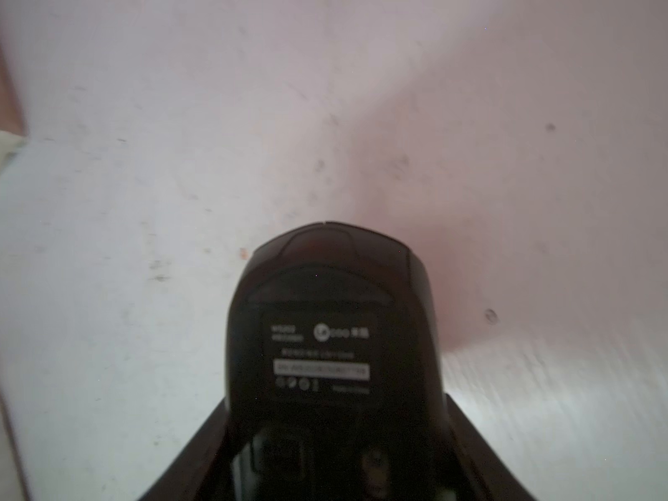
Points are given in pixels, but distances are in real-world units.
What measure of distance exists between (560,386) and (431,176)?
0.303 feet

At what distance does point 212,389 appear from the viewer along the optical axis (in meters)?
0.177

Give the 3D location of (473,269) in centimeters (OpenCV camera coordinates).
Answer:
(5.9, 0.7, 11.6)

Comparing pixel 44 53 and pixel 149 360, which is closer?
pixel 149 360

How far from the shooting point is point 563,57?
0.338 ft

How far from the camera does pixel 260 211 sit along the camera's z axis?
15.6 centimetres

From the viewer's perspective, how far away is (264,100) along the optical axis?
15.2cm

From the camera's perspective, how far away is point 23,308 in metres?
0.253

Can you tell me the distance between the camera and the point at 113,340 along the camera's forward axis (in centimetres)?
21.0

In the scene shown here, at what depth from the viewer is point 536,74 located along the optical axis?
0.349 ft

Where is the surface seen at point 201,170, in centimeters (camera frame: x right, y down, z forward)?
(-7.9, -4.4, 17.0)

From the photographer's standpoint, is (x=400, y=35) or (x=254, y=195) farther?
(x=254, y=195)

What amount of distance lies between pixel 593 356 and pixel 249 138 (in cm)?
18.0

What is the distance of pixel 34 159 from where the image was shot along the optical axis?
0.770ft

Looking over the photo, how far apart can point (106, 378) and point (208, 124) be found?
192mm

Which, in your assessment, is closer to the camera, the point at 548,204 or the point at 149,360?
the point at 548,204

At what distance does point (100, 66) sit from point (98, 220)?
0.329 feet

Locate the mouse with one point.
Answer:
(323, 303)
